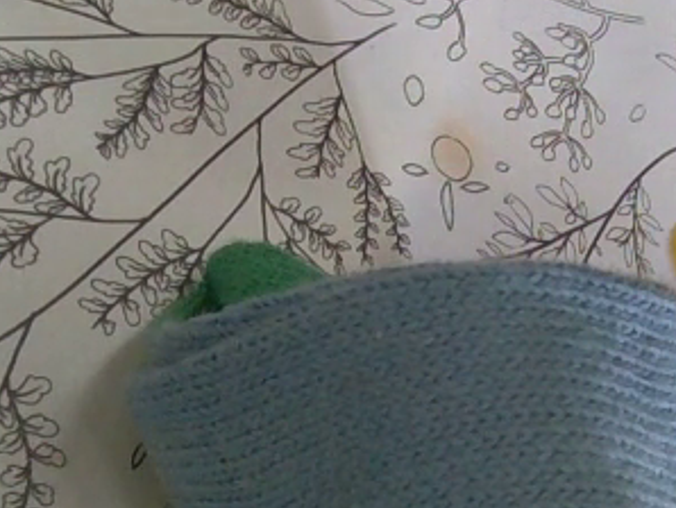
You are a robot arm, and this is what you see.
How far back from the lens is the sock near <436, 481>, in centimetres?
7.7cm.
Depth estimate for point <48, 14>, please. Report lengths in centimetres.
13.5cm.
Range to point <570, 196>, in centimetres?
17.5cm.
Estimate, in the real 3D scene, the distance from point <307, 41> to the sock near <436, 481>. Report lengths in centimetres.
9.8cm.
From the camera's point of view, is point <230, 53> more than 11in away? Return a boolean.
False
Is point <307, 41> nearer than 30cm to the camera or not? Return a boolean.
True
